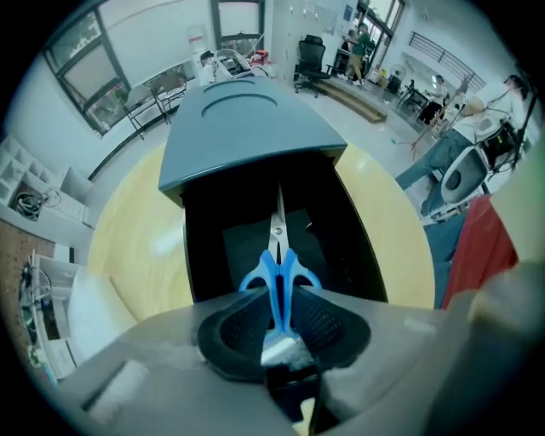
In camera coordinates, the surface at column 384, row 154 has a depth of 136.4 cm.
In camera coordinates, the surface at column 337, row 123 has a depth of 148.7 cm.
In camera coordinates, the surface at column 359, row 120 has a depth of 160.5 cm.
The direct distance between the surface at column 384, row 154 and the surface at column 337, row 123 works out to 79.8 cm.
